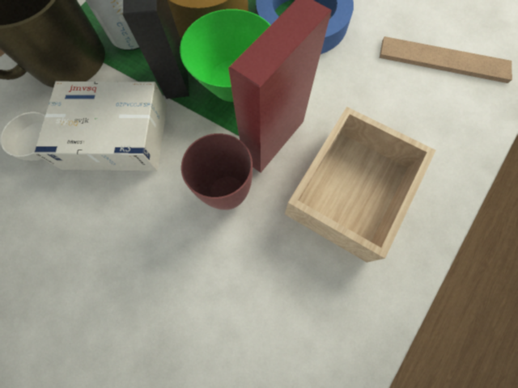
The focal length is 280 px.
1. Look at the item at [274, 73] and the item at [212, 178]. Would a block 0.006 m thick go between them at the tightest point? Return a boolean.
true
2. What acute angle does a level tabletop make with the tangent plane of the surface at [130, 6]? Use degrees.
roughly 0°
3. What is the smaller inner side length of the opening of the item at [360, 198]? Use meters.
roughly 0.076 m
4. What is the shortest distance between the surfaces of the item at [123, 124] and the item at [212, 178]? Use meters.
roughly 0.051 m
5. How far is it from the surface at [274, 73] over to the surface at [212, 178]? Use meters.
roughly 0.134 m
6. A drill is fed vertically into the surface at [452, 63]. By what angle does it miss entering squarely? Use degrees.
roughly 1°
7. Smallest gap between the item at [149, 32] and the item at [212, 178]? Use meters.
roughly 0.097 m
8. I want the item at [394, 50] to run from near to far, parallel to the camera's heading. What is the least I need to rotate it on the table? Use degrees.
roughly 73°
